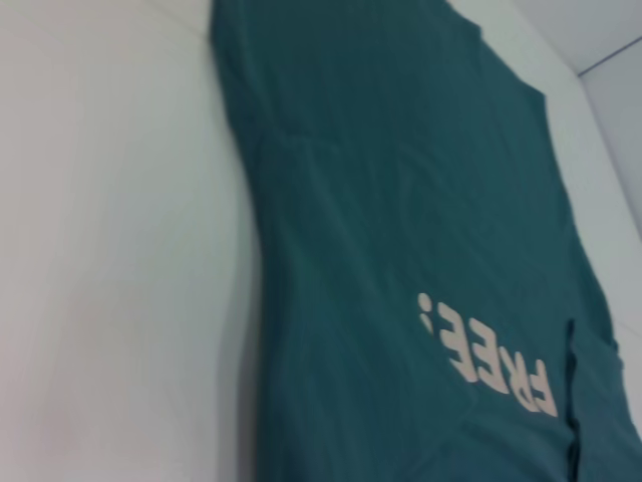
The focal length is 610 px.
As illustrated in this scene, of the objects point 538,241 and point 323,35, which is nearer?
point 323,35

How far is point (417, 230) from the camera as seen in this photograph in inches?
17.65

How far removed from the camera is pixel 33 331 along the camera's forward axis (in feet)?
0.702

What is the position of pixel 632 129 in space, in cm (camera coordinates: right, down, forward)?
(54.3, -19.7, 105.5)

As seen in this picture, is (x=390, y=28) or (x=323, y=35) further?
(x=390, y=28)

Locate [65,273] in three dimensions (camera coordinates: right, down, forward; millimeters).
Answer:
(-94, 11, 232)

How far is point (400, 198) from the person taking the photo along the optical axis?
449mm

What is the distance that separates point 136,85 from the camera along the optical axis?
30.2cm

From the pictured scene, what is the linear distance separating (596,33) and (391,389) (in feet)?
3.184

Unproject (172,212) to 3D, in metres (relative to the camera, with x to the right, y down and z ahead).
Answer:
(-0.066, -0.015, 0.284)

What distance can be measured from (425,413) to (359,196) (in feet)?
0.475

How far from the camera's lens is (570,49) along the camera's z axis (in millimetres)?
1103

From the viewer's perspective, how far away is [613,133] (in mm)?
1078

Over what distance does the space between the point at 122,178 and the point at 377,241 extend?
0.183m

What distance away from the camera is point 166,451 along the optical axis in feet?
0.760

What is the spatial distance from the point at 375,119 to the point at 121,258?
0.899ft

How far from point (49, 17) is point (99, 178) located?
0.268 feet

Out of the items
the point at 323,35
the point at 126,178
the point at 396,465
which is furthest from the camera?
the point at 323,35

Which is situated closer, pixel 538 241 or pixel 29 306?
pixel 29 306

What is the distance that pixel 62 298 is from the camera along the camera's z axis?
0.745ft

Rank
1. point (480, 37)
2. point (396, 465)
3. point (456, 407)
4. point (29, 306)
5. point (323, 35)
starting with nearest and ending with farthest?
1. point (29, 306)
2. point (396, 465)
3. point (456, 407)
4. point (323, 35)
5. point (480, 37)

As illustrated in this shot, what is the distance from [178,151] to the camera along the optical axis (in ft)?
0.996

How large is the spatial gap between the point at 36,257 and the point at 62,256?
0.033 ft
